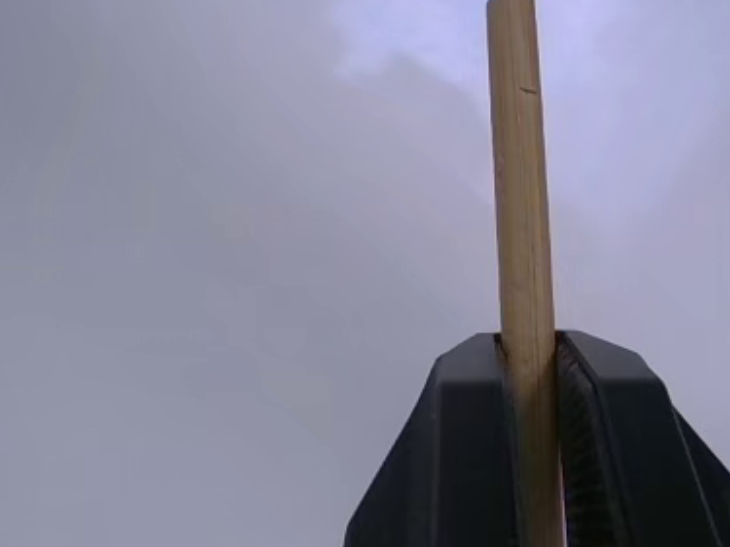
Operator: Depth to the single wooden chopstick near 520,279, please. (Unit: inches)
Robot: Somewhere near 4 in.
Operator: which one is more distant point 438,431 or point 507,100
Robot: That would be point 507,100.
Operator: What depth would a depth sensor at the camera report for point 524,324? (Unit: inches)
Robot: Roughly 4 in from the viewpoint.
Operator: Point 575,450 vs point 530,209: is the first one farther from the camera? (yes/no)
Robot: No.
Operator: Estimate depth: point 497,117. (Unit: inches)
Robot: 4 in from the camera.
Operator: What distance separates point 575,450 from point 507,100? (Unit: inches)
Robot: Around 2 in, point to point.
